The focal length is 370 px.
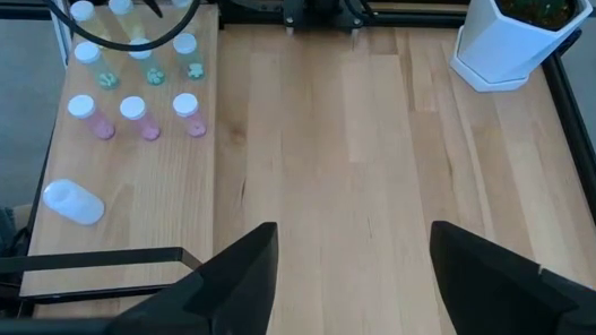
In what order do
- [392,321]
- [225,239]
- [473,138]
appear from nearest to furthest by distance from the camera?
[392,321] → [225,239] → [473,138]

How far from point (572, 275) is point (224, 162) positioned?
48.5cm

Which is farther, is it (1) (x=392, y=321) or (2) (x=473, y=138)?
(2) (x=473, y=138)

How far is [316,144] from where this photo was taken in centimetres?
52.1

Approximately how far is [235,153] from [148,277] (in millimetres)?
194

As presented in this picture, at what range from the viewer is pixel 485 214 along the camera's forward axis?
480 mm

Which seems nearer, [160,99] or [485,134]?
[160,99]

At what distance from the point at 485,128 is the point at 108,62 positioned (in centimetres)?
54.9

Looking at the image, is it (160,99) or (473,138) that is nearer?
(160,99)

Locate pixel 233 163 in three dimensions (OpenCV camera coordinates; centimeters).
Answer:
(-8.7, -0.5, 50.7)

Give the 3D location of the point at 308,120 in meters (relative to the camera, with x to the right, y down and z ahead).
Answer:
(0.016, -0.068, 0.537)

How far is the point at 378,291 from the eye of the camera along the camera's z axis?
43.9 cm

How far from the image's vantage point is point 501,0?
0.48 meters

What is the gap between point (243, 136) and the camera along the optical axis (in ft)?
1.72

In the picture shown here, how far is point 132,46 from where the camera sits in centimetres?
44.6

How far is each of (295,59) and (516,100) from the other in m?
0.35

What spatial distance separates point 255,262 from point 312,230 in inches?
15.64

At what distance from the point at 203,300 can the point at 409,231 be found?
0.45 m

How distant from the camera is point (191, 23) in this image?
549 mm

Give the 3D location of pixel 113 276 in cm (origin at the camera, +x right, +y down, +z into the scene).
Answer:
(-19.8, 11.8, 40.0)

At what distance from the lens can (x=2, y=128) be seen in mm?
1476

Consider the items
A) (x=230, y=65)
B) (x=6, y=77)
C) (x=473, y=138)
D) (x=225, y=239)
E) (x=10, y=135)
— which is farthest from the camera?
(x=6, y=77)

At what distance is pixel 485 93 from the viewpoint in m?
0.56
